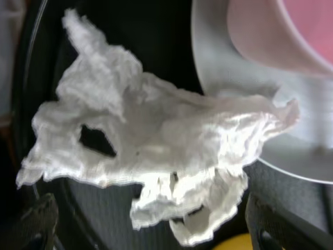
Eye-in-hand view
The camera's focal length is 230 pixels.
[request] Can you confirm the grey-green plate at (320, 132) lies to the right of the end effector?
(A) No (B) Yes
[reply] B
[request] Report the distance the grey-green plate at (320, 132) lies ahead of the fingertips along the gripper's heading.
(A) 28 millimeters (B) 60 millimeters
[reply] B
